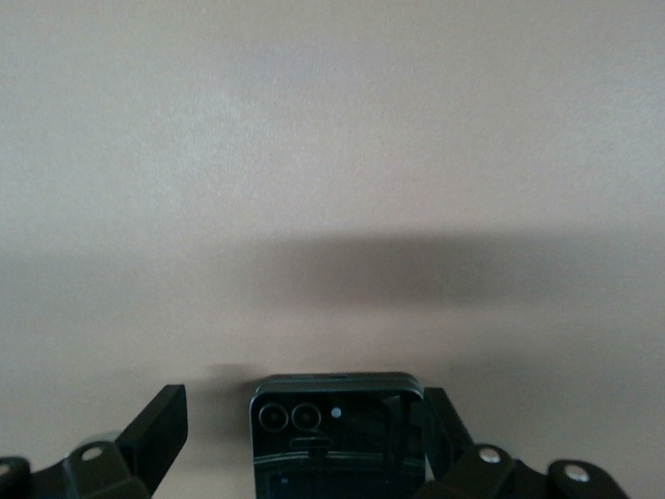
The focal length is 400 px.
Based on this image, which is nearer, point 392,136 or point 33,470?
point 392,136

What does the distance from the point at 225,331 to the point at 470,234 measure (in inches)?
4.40

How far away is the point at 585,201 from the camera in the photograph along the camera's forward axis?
164 mm

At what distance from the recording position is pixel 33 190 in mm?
171

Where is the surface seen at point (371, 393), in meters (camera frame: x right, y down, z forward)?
(0.015, 0.058, 0.163)

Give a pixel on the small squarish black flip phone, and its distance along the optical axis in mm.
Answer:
[339, 436], 165 mm

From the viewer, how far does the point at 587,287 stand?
0.168 meters

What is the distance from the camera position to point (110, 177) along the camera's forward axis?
0.169 metres

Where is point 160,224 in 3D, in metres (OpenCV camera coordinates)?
(-0.074, -0.012, 0.170)

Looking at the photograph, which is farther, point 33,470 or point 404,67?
point 33,470

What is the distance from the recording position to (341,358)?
175mm

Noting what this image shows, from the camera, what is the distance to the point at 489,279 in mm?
169

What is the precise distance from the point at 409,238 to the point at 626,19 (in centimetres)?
11.9

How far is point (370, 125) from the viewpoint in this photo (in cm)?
16.3

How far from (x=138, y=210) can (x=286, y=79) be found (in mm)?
83

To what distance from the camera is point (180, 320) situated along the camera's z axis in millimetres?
174

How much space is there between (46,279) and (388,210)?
0.498ft
